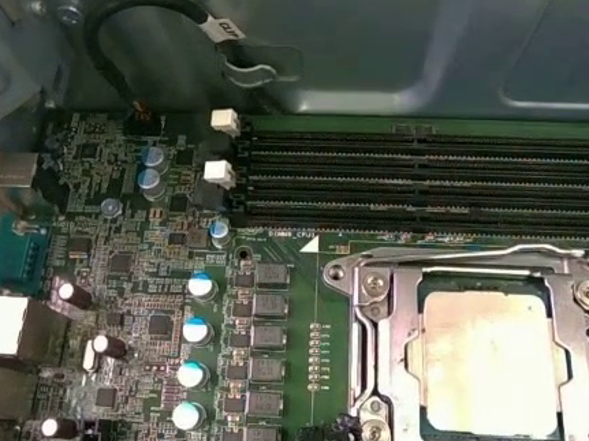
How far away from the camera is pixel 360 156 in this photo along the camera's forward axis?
0.658 ft

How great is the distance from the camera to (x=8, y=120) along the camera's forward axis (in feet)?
0.613

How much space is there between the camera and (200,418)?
165mm

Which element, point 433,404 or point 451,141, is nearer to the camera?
point 433,404

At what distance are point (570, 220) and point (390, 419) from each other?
9.4 cm

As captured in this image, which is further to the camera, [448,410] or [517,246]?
[517,246]

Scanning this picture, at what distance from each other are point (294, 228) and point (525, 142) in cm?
9.1

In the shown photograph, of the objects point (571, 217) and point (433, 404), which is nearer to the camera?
point (433, 404)

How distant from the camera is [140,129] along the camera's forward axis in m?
0.211

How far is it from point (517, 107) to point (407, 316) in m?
0.091

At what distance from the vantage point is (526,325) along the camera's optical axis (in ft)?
0.560

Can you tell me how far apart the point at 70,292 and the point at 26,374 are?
0.095 feet

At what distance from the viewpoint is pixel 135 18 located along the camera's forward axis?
167mm

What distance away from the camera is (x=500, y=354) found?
16.8cm

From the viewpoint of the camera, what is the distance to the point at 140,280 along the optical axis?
0.188 metres

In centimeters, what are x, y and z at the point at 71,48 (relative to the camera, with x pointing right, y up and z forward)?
(-7.1, 5.5, 17.4)

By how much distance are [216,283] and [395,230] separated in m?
0.065

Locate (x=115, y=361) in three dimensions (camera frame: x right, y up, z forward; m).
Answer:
(-0.060, -0.047, 0.178)

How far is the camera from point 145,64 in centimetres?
18.7

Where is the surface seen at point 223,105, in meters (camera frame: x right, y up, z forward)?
(-0.027, 0.044, 0.210)

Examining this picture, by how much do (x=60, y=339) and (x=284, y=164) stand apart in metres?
0.099
